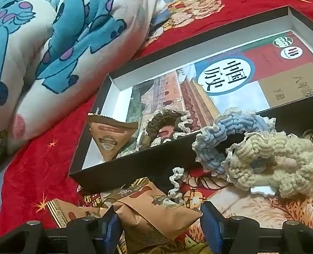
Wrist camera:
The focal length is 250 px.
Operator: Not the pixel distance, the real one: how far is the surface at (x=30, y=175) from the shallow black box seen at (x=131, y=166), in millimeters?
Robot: 219
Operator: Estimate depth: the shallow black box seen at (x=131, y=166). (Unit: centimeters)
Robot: 24.1
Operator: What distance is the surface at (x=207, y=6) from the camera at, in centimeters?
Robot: 57.9
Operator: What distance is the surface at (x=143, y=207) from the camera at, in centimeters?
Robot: 12.7
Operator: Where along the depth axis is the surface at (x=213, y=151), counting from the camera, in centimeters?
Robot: 19.7
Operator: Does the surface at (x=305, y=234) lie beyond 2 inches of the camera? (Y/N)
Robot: Y
